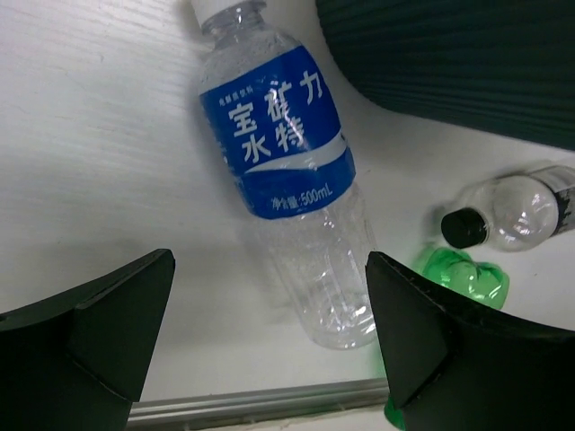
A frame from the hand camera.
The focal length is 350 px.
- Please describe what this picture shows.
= Between two black gripper fingers, a clear plastic bottle with a blue label and white cap lies on a pale surface, with a black-capped clear bottle, a shiny green item and a large dark ridged object to the right.
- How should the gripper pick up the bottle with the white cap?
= Grip it gently across its body, since the thin plastic could be crushed if squeezed too hard.
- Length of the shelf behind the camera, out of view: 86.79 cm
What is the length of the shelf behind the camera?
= The shelf behind the camera is 86.79 cm long.
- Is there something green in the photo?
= Yes, there is.
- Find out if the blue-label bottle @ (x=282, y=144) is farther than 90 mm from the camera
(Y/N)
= Y
